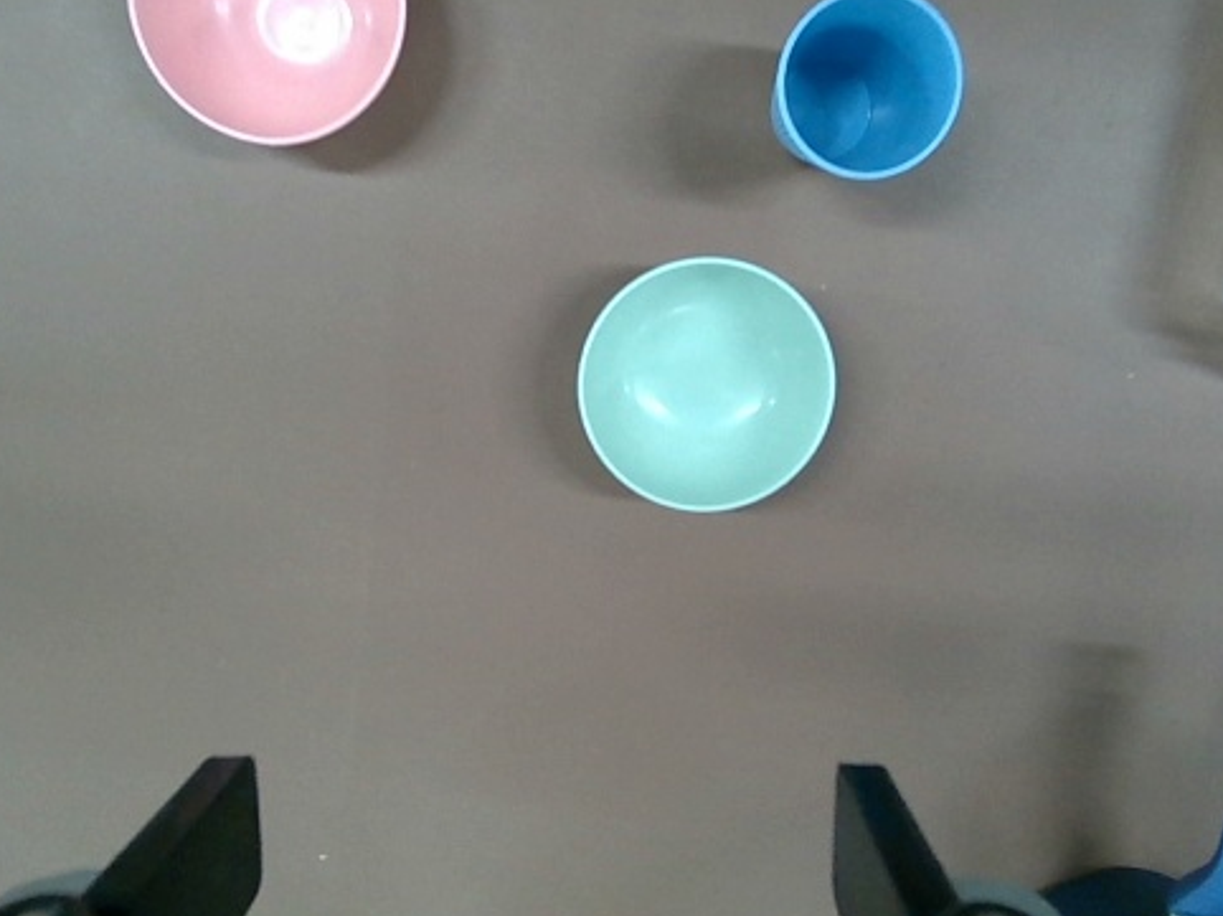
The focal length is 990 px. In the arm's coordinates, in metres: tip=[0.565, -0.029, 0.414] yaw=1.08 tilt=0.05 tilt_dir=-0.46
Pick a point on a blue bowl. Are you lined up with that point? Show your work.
Blue bowl: at (706, 361)
Where the gripper would land: (592, 425)
Error right in the image: about 0.065 m
Error up in the image: about 0.028 m
Image right, in the arm's axes = (cos(yaw), sin(yaw)) = (cos(1.08), sin(1.08)) = (0.471, 0.882)
Image up, in the arm's axes = (-sin(yaw), cos(yaw)) = (-0.882, 0.471)
Move = error right * image right + error up * image up = 0.065 * (0.471, 0.882) + 0.028 * (-0.882, 0.471) = (0.006, 0.071) m
Goal = tip + move = (0.565, -0.029) + (0.006, 0.071) = (0.571, 0.042) m
Length of the move = sqrt(0.006^2 + 0.071^2) = 0.071 m
Lined up (within 0.02 m)? 0.071 >= 0.02, so no
